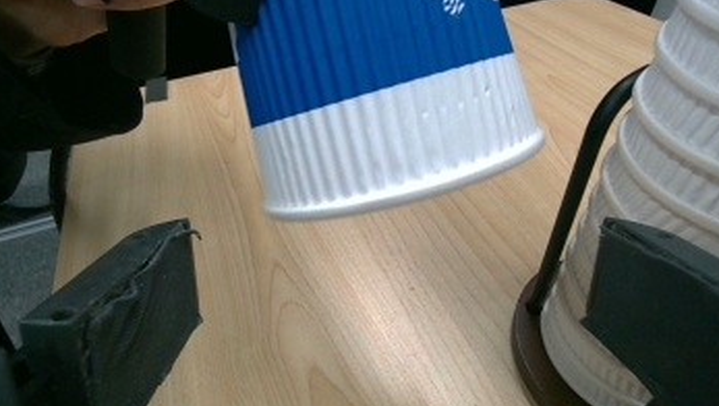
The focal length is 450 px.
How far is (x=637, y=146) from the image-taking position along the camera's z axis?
0.434 ft

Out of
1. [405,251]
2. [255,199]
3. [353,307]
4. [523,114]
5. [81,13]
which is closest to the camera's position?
[523,114]

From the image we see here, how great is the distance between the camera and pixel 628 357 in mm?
84

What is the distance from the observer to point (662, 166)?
4.84 inches

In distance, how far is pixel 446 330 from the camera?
0.227 m

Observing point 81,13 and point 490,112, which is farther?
point 81,13

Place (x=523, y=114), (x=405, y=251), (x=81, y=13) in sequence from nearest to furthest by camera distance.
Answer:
(x=523, y=114) → (x=81, y=13) → (x=405, y=251)

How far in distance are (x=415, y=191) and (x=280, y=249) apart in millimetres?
195

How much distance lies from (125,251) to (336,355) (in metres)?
0.164

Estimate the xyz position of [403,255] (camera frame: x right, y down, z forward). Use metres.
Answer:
(0.025, 0.031, 0.266)

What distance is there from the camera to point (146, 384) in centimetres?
6.8

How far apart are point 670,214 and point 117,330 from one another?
0.135 meters

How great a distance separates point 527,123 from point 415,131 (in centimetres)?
2.8

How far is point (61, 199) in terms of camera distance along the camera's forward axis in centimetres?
32.2

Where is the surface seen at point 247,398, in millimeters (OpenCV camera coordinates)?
(-52, 91, 205)

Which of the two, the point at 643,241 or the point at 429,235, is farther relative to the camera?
the point at 429,235

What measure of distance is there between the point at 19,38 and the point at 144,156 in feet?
0.559

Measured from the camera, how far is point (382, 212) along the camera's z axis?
0.964 feet

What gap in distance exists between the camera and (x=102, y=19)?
192 mm

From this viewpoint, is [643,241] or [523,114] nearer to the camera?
[643,241]

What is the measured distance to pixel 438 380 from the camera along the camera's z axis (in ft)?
0.683

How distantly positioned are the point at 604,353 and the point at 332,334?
0.122 m

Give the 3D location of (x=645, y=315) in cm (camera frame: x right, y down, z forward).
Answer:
(5.0, 2.0, 7.9)
